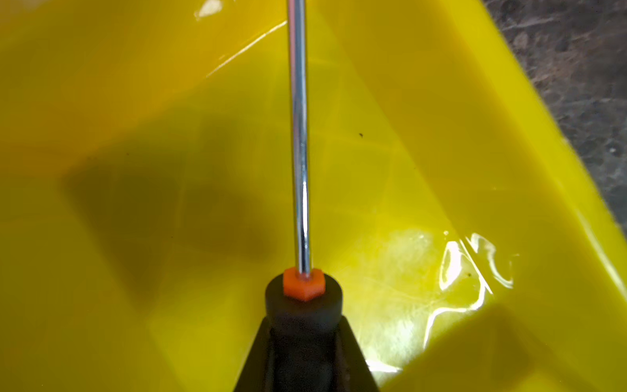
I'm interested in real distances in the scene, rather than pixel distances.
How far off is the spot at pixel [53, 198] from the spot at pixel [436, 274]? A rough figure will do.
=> 8 in
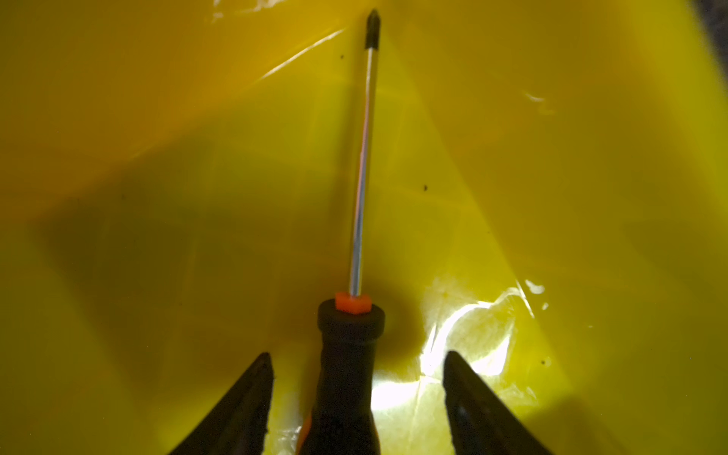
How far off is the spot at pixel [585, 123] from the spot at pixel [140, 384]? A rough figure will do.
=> 7 in
